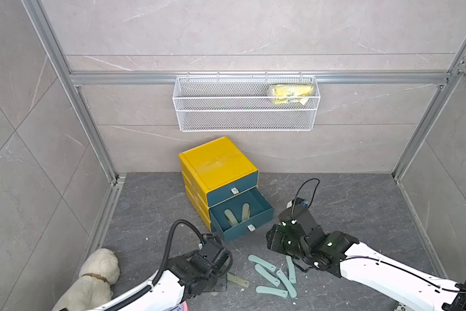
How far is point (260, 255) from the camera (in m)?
0.991
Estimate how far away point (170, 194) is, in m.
1.176
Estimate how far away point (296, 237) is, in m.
0.638
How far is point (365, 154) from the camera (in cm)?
119.0
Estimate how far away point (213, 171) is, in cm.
93.3
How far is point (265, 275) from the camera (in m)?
0.943
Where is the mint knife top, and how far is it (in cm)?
(261, 262), 97.6 cm
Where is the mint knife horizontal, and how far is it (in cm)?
(269, 290), 91.4 cm
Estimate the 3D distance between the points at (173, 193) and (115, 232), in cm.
25.8
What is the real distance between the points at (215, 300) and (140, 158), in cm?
65.4
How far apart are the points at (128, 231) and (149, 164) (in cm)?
30.7
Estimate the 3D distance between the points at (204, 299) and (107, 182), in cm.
69.1
